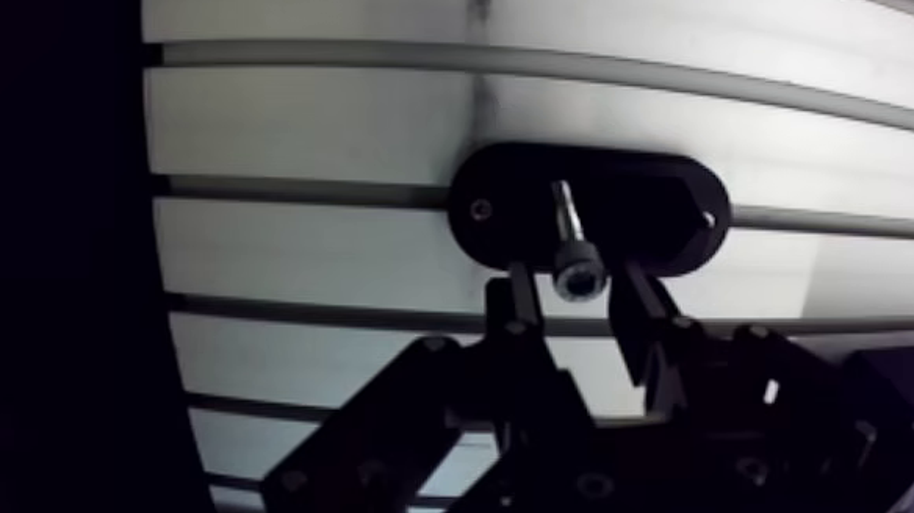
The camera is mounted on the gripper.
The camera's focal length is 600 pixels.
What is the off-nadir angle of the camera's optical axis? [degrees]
22
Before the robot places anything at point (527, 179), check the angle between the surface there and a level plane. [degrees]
10
